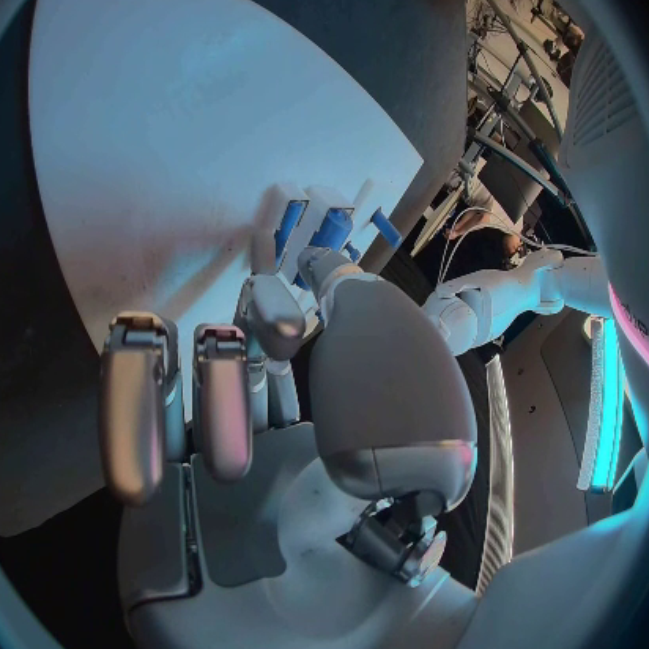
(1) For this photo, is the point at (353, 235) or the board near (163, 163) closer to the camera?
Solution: The board near (163, 163).
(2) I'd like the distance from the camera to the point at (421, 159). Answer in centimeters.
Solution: Around 27.0 centimeters.
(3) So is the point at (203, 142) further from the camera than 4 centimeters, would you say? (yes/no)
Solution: Yes.
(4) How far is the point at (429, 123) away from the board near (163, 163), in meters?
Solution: Around 0.294 meters.
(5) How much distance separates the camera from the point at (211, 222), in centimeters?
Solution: Around 9.2 centimeters.
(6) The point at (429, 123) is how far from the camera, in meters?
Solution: Around 0.205 meters.
